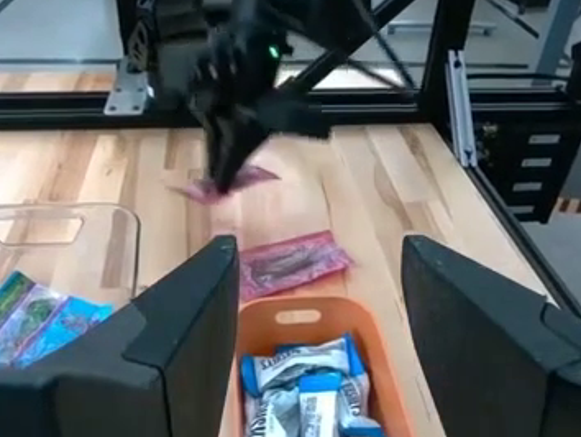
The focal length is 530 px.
[request] Give the straight-line distance between the red candy packet near [281, 265] and the tool tip. (in inches) A rough figure will do.
[reply] 15 inches
[request] How far is the orange tray near [289, 321] from where the fingertips are (inches)? A rough figure will do.
[reply] 12 inches
